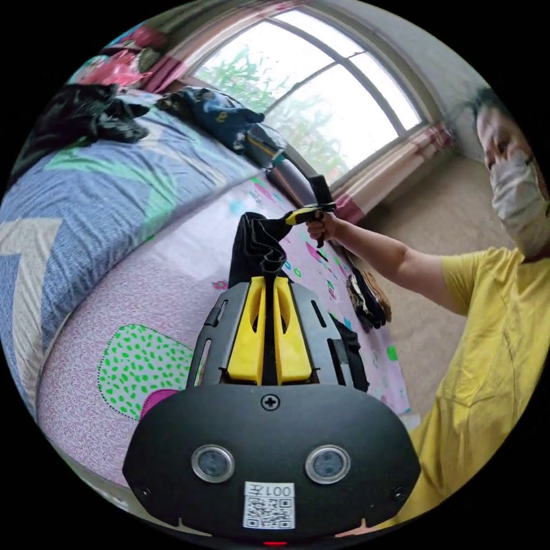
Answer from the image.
Query: Find the bed and give the pixel.
Result: column 142, row 287
Query: Estimate the true distance between pixel column 290, row 199 and pixel column 377, row 187. I need it in millimetres. No need to be exact. Spell it out.
Result: One thousand twenty-seven millimetres
Query: depth from camera for pixel column 291, row 164
I need it in millimetres. No need to be exact. Spell it out.
Result: One thousand two hundred fifty-nine millimetres
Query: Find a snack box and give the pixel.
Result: Not in this picture
